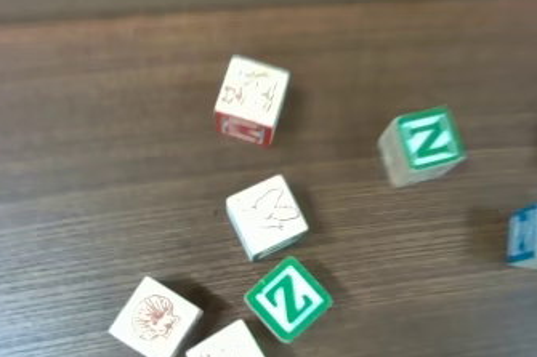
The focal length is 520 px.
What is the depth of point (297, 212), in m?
0.246
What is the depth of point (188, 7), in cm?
29.1
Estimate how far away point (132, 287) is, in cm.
26.4
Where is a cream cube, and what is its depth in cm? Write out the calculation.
Pixel: (153, 325)
Opposite edges: (137, 349), (174, 291)
Size in pixels = √((174 − 137)² + (349 − 291)²) = 69 px
Actual size ≈ 3.0 cm
Depth = focal length × actual size ÷ size in pixels = 520 × 3.0 ÷ 69 = 22.6 cm
